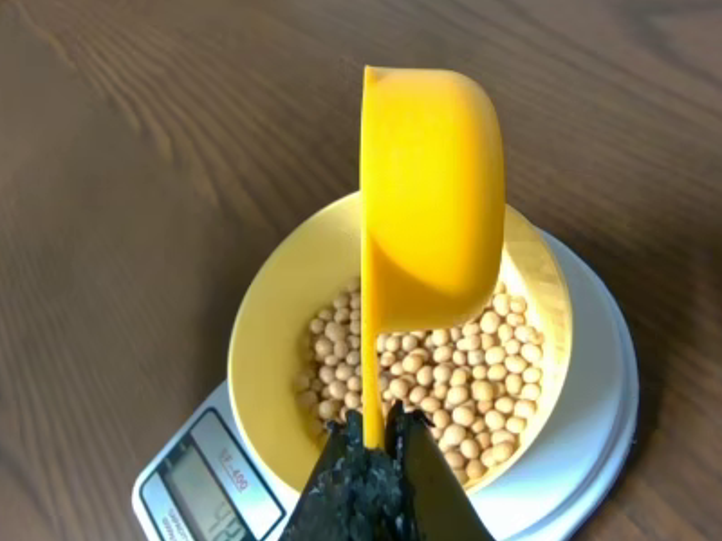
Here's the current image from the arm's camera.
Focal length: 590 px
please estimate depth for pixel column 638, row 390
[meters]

about 0.216 m

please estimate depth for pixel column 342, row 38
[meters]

about 0.421 m

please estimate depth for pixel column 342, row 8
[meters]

about 0.440 m

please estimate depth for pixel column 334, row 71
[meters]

about 0.406 m

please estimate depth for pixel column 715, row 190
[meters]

about 0.262 m

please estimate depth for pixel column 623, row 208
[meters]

about 0.275 m

